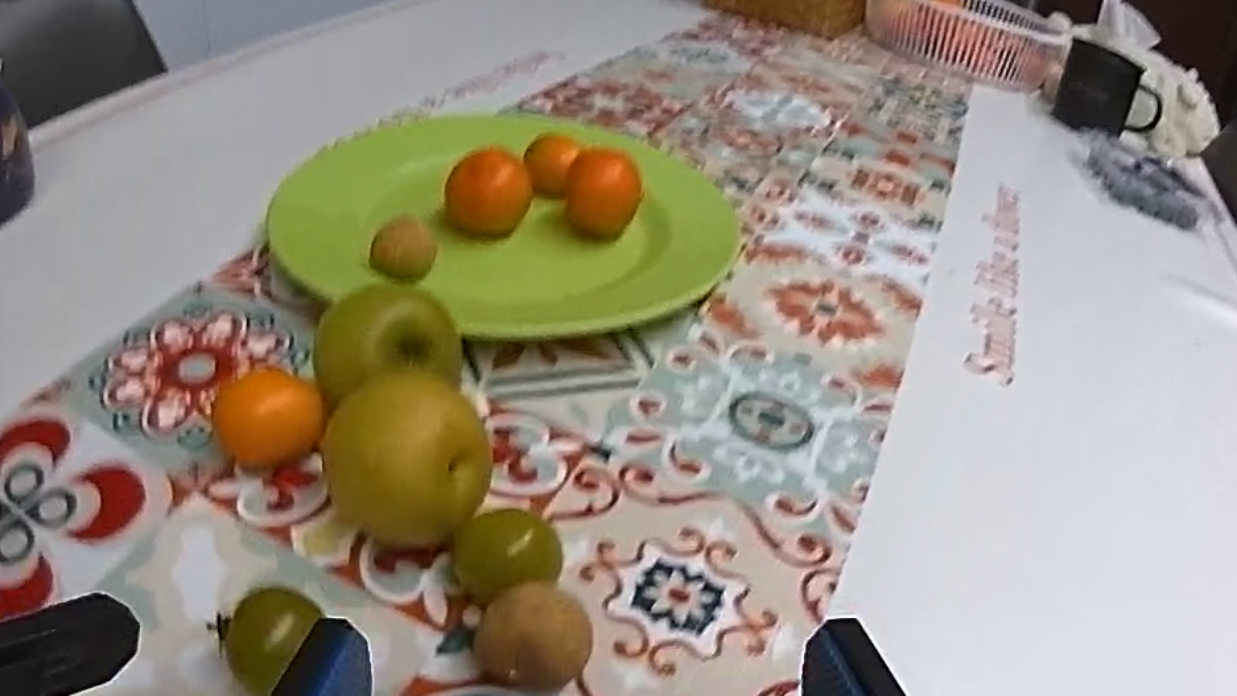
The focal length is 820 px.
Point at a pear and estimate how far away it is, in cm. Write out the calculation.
Position in the image: (404, 461)
Edge pixels: (399, 368), (415, 550)
Span in pixels = √((415 - 399)² + (550 - 368)²) = 183 px
Real span ≈ 5.1 cm
Depth = focal length × real span / span in pixels = 820 × 5.1 / 183 = 22.9 cm
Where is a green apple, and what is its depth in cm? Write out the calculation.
Position in the image: (387, 336)
Edge pixels: (312, 352), (456, 326)
Span in pixels = √((456 - 312)² + (352 - 326)²) = 146 px
Real span ≈ 4.8 cm
Depth = focal length × real span / span in pixels = 820 × 4.8 / 146 = 27.0 cm
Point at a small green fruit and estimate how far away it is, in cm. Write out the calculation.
Position in the image: (510, 554)
Edge pixels: (451, 568), (556, 533)
Span in pixels = √((556 - 451)² + (568 - 533)²) = 111 px
Real span ≈ 3.1 cm
Depth = focal length × real span / span in pixels = 820 × 3.1 / 111 = 22.9 cm
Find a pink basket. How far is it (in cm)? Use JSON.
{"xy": [965, 25], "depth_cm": 75.4}
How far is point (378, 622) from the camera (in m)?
0.219
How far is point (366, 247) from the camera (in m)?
0.359
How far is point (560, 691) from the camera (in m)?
0.208
